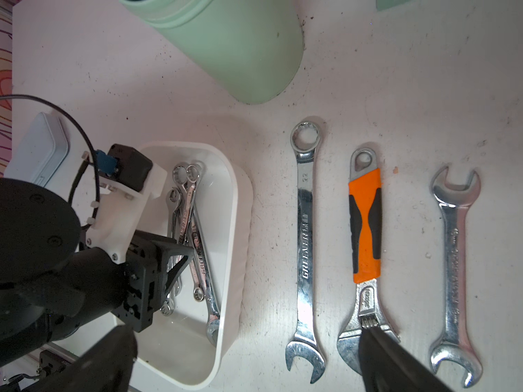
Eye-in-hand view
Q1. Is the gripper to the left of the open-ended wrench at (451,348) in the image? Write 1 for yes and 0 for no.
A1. 1

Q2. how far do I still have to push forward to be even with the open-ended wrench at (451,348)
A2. 2.7 inches

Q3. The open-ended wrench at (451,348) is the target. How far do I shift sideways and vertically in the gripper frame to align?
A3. right by 6.8 inches, down by 4.2 inches

